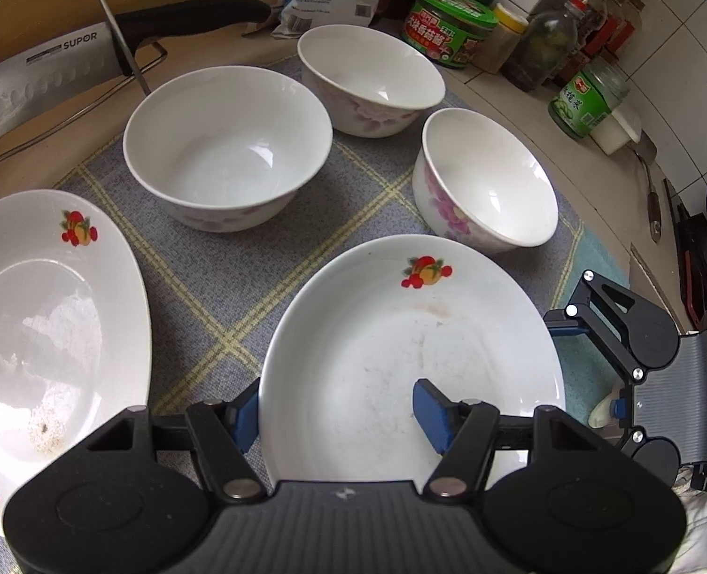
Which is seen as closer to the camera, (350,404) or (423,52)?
(350,404)

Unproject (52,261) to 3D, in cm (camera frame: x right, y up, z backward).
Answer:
(-16.7, 1.7, -14.1)

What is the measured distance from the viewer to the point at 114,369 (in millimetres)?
130

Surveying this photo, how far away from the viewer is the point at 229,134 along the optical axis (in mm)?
200

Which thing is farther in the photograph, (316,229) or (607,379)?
(607,379)

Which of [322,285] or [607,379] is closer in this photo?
[322,285]

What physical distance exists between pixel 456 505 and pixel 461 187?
0.238 metres

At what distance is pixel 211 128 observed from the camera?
0.192 m

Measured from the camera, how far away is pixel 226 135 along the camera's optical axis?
0.200 m

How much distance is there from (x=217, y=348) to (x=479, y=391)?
5.63 inches

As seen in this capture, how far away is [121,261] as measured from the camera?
0.137m

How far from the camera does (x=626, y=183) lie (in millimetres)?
439

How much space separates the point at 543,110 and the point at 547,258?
0.933 feet

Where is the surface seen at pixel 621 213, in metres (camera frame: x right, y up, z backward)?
(0.380, 0.108, -0.381)

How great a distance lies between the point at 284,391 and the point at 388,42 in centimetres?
27.3

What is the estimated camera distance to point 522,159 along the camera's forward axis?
0.234 meters

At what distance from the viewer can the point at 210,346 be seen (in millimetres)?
165

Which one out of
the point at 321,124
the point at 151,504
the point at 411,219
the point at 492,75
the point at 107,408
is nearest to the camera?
the point at 151,504

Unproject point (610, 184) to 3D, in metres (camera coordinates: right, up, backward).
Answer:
(0.383, 0.157, -0.402)

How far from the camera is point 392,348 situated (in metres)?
0.174

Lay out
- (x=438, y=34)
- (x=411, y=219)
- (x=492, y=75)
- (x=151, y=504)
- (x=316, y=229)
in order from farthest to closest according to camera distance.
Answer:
1. (x=492, y=75)
2. (x=438, y=34)
3. (x=411, y=219)
4. (x=316, y=229)
5. (x=151, y=504)

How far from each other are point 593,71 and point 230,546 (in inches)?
21.52

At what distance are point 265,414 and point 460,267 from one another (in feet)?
0.403
